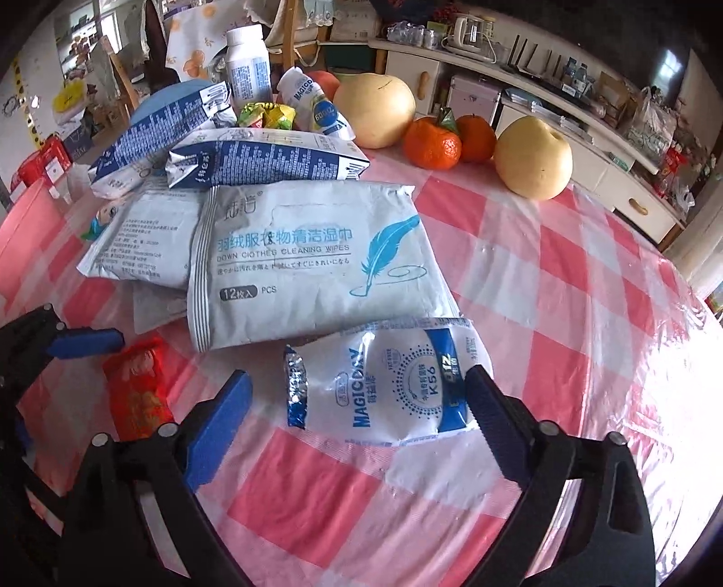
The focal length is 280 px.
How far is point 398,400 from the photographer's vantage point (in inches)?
3.86

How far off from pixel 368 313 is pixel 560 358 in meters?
0.129

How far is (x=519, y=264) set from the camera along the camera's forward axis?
0.579 feet

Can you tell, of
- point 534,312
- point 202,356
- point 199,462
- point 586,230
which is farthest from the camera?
point 586,230

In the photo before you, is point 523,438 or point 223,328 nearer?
point 523,438

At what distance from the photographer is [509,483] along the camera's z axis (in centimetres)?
10.2

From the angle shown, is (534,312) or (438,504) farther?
(534,312)

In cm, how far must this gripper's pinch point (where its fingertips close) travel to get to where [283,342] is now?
4.3

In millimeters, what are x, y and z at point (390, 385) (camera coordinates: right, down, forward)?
(13, 34, 101)

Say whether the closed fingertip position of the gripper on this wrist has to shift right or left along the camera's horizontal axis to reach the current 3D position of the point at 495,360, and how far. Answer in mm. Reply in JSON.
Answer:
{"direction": "right", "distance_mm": 77}

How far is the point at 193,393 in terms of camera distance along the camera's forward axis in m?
0.123

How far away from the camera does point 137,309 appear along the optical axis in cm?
13.3

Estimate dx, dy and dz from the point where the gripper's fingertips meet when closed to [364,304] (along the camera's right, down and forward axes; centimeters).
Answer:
(0.2, -3.2, 0.2)

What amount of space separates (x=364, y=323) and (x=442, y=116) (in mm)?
198

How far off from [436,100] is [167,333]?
136.3 cm

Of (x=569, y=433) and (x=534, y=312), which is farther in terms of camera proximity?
(x=534, y=312)

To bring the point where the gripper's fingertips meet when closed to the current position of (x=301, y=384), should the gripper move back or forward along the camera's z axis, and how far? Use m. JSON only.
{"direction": "back", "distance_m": 0.028}

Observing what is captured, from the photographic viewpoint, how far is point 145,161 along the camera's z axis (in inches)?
5.73

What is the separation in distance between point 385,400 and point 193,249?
0.122 meters

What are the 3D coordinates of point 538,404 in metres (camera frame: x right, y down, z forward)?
(0.104, 0.063, 0.124)

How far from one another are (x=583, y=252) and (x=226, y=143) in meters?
0.295

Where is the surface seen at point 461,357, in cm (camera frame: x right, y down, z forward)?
(4.3, 2.6, 10.7)

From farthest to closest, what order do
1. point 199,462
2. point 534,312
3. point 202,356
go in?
1. point 534,312
2. point 202,356
3. point 199,462

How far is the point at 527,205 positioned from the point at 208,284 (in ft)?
0.867

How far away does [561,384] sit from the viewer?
5.10 inches

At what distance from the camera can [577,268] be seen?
17.9cm

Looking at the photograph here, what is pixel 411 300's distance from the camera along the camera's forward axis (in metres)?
0.136
